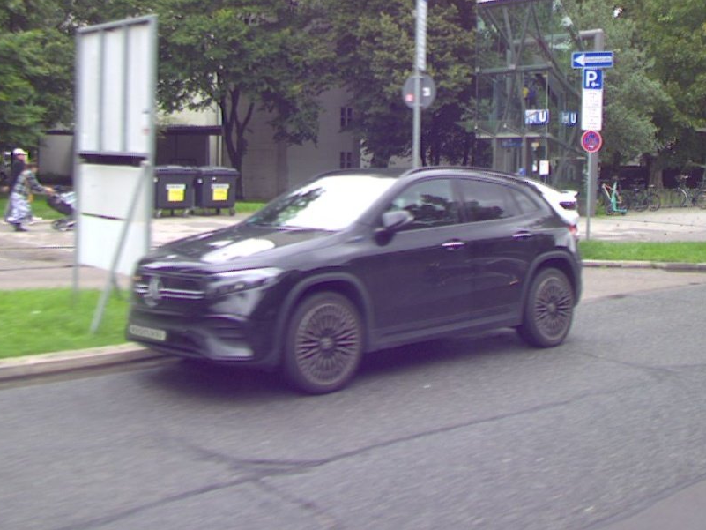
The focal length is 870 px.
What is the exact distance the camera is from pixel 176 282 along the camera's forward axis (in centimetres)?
621

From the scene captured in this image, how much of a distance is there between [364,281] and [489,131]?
21.9m

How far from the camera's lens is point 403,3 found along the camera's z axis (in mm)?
32159

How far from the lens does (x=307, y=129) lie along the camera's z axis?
128ft

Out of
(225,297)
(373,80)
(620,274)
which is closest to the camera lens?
(225,297)

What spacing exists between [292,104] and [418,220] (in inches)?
1267

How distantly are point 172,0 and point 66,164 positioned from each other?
33.2 metres

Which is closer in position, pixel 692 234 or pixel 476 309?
pixel 476 309

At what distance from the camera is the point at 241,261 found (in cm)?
620

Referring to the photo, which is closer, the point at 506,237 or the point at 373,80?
the point at 506,237

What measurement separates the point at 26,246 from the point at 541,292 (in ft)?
38.6

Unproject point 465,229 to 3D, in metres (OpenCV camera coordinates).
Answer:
(0.94, -0.29, 7.34)

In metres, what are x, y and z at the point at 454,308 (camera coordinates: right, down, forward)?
(0.82, 0.33, 7.19)

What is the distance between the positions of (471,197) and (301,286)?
1895 millimetres

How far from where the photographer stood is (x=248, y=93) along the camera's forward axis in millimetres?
41162

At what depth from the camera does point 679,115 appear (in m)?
42.2

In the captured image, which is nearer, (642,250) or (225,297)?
(225,297)

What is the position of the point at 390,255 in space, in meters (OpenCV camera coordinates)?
(0.28, -0.08, 6.64)

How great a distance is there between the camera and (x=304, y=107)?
115ft

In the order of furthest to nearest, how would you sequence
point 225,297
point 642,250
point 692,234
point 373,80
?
point 373,80 > point 692,234 > point 642,250 > point 225,297

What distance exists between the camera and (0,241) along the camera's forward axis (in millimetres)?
17093

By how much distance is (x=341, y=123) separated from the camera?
4586cm

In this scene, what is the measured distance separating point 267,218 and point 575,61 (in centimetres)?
1114
